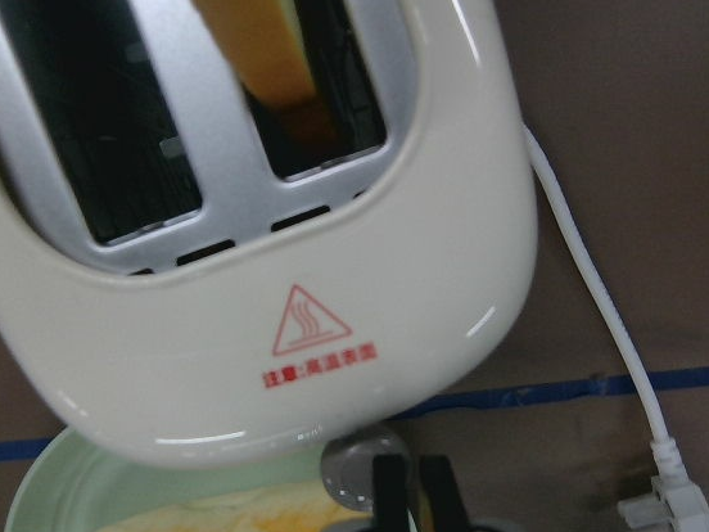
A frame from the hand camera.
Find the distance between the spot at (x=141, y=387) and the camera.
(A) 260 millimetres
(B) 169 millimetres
(B) 169 millimetres
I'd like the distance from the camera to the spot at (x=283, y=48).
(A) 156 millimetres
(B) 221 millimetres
(A) 156 millimetres
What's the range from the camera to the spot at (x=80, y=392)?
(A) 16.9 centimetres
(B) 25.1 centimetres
(A) 16.9 centimetres
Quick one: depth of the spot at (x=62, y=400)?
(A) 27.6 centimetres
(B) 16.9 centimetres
(B) 16.9 centimetres
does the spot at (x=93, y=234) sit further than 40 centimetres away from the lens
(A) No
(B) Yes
(A) No
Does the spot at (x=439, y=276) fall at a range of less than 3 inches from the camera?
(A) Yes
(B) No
(B) No
